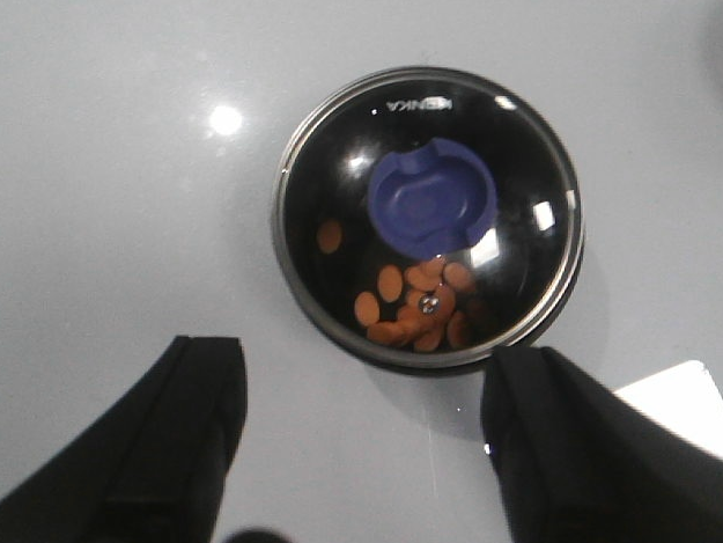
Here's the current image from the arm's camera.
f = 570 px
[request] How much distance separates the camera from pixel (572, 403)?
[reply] 3.7 inches.
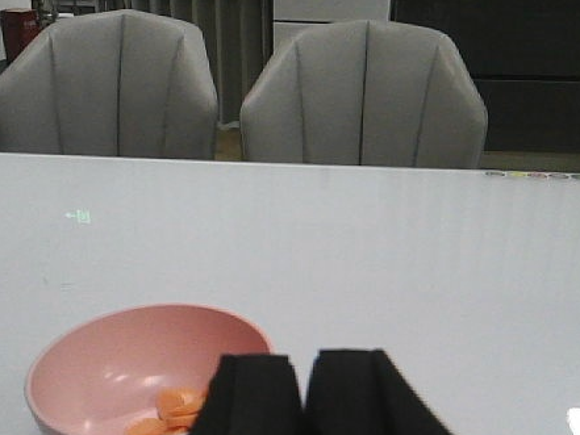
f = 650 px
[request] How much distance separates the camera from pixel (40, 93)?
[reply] 54.5 inches.
